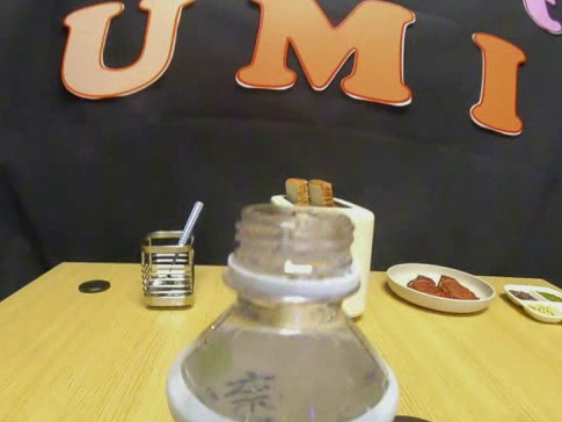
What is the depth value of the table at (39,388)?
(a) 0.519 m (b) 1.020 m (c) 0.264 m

c

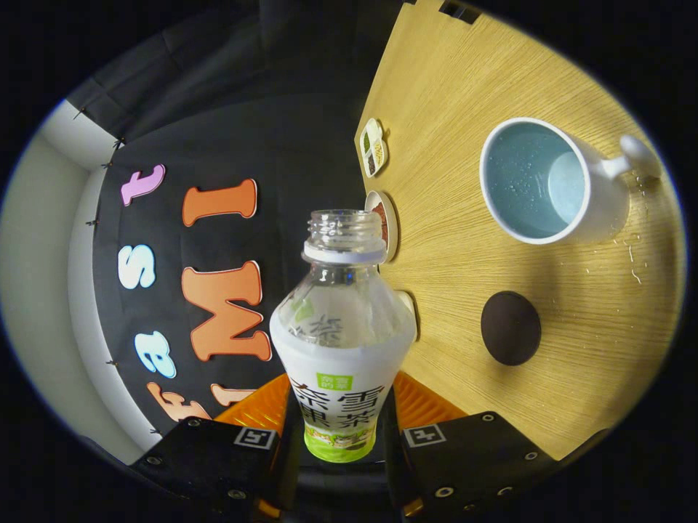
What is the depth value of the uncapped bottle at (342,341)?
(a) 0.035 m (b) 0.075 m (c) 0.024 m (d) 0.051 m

b

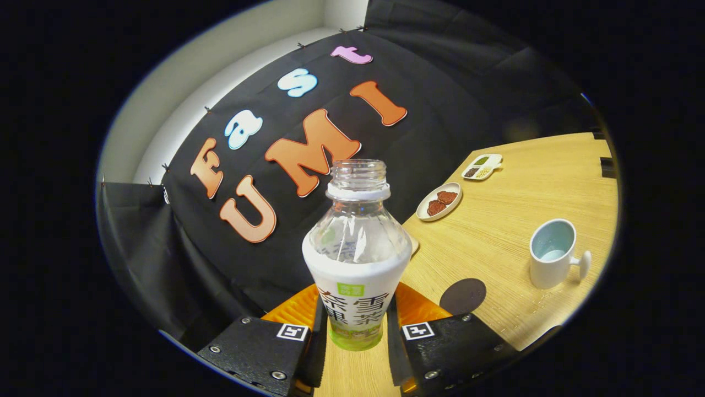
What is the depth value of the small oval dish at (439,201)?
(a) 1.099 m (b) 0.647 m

b

